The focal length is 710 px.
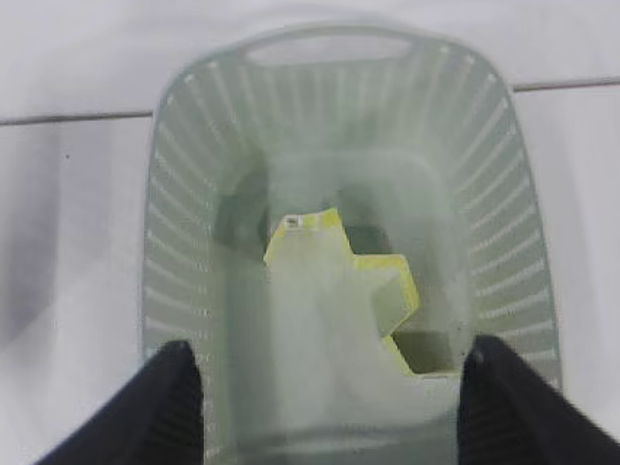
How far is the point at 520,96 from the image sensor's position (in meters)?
0.386

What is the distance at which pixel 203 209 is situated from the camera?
35.1cm

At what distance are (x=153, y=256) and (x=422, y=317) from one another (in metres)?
0.142

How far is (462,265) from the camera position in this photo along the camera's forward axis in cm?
36.2

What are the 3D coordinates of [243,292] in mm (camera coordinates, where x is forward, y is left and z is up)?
(364, 33, -31)

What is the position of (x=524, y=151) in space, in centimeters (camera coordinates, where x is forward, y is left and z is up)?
(28.7, -8.7, 3.3)

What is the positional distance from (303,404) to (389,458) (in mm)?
48

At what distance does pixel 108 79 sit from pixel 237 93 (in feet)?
0.345

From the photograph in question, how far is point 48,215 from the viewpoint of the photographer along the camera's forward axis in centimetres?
38.0

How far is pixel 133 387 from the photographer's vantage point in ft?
0.327

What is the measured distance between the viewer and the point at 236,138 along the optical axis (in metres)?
0.357

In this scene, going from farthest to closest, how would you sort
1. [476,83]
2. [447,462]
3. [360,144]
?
[360,144] → [447,462] → [476,83]

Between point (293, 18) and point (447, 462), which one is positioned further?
point (293, 18)

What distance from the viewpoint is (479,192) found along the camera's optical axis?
1.118 feet

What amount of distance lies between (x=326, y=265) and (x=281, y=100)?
87 mm

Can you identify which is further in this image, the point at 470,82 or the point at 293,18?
the point at 293,18

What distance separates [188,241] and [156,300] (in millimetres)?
48

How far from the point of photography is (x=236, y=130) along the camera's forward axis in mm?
351

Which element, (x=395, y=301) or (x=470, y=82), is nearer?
(x=470, y=82)

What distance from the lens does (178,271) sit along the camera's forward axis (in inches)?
12.56

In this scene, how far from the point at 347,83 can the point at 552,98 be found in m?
0.130

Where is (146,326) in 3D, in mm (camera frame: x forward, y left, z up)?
(282, 64, -36)

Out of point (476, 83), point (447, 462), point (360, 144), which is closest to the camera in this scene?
point (476, 83)
